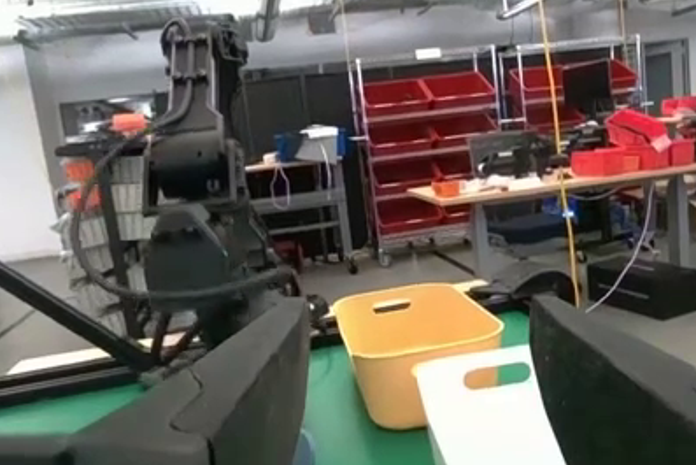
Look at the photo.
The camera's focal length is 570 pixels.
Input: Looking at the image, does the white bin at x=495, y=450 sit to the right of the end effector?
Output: Yes.
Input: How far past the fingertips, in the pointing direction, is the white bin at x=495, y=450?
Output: 23 cm.
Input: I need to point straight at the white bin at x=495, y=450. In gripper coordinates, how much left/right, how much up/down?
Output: 8 cm to the right, 24 cm down.
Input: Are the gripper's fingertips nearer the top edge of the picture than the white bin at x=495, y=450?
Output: Yes.
